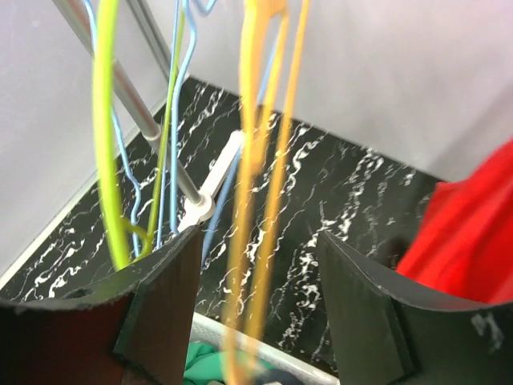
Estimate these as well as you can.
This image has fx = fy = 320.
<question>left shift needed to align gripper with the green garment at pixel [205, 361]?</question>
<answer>Yep.</answer>
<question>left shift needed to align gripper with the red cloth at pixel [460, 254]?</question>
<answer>Nope.</answer>
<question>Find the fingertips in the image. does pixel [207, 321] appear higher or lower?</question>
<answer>In the image, pixel [207, 321] appears lower than the fingertips.</answer>
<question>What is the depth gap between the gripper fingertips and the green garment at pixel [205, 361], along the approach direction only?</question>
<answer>I'd say 3.0 cm.</answer>
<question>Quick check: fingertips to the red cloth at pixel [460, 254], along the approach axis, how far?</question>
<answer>Around 8.4 cm to go.</answer>
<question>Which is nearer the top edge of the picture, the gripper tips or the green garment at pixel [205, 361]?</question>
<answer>The gripper tips are nearer the top of the picture than the green garment at pixel [205, 361].</answer>
